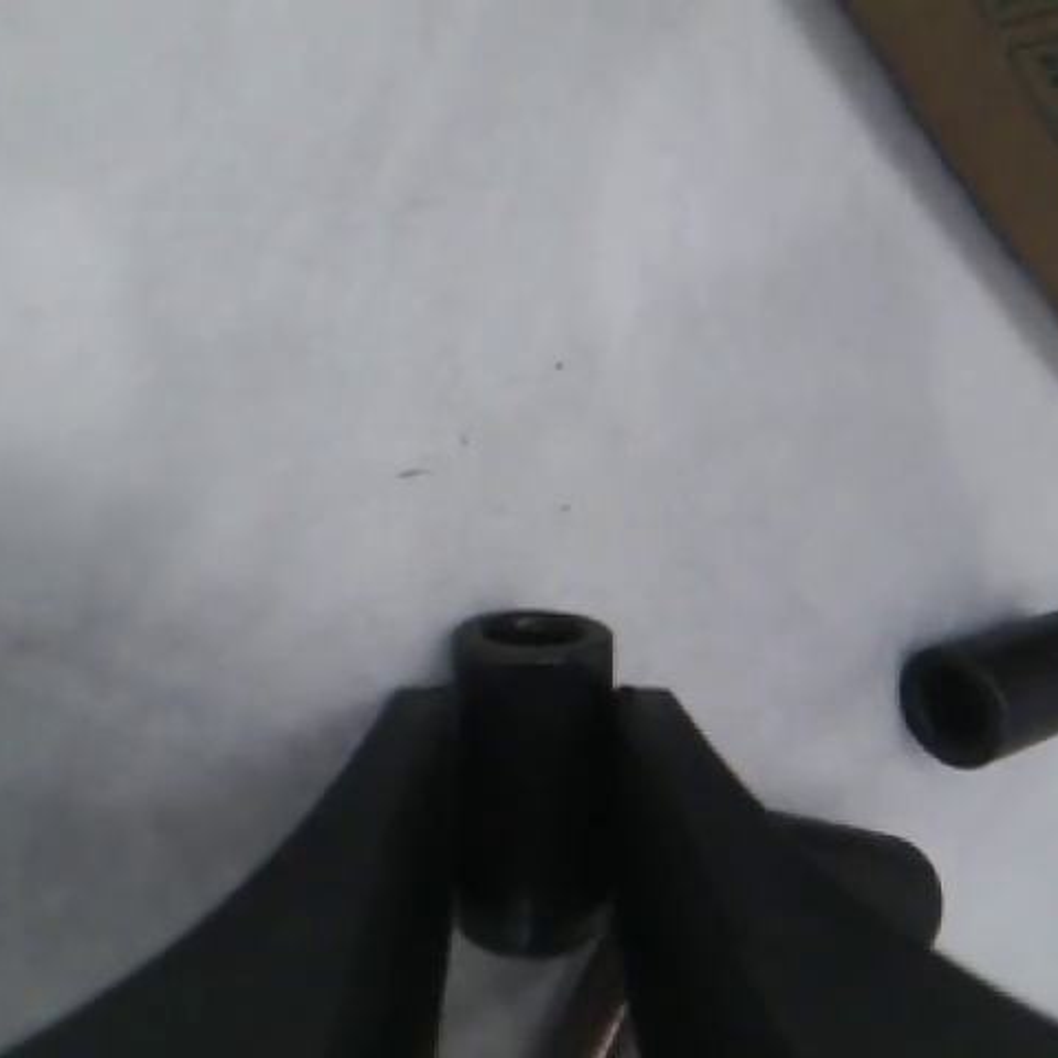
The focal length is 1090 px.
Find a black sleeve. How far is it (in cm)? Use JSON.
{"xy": [536, 785], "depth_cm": 10.8}
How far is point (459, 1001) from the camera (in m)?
0.129
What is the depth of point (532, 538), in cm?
12.8
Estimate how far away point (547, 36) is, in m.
0.121
